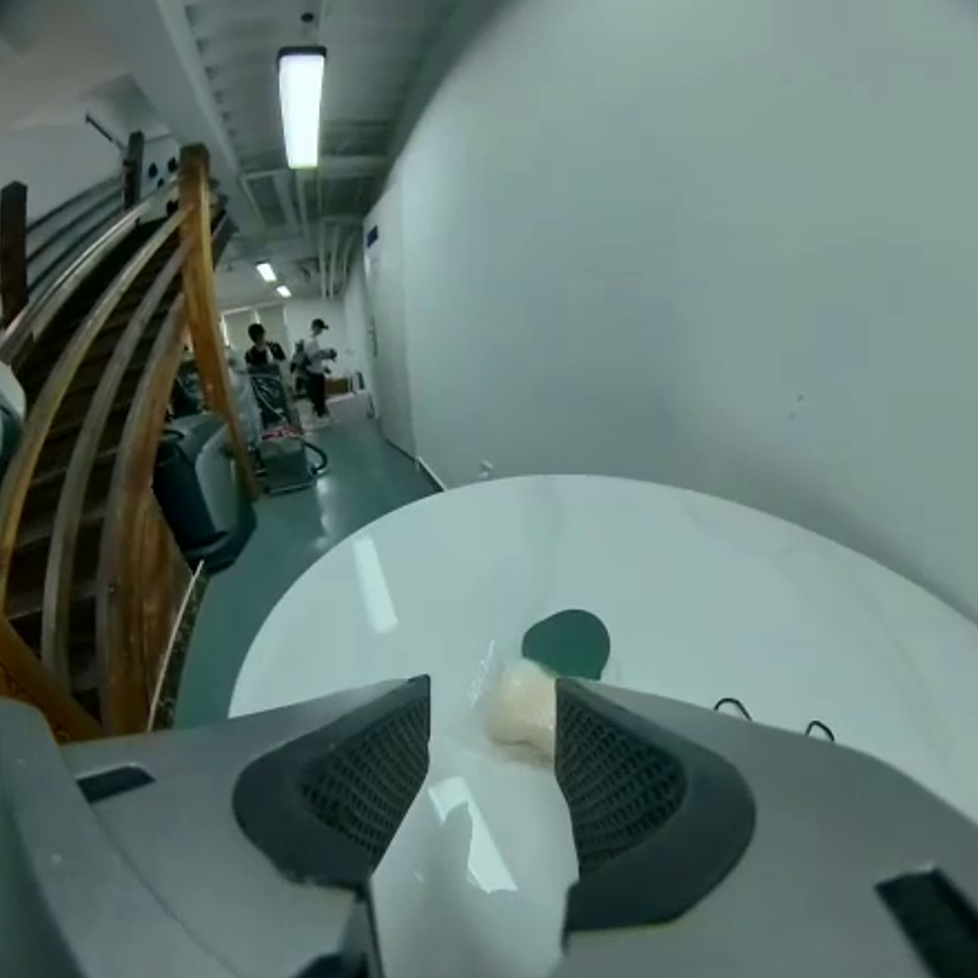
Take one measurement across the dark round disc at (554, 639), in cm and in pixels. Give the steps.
Actual size ≈ 5.8 cm
Endpoints: (525, 633), (608, 650)
Size in pixels = √((608 − 525)² + (650 − 633)²) = 85 px
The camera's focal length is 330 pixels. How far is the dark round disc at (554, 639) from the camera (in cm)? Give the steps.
Distance = focal length × actual size ÷ size in pixels = 330 × 5.8 ÷ 85 = 22.5 cm
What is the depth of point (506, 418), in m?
1.131
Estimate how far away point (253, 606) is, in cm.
127.7
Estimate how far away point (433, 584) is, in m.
0.286
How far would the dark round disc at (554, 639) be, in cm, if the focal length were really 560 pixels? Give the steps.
Distance = focal length × actual size ÷ size in pixels = 560 × 5.8 ÷ 85 = 38.2 cm
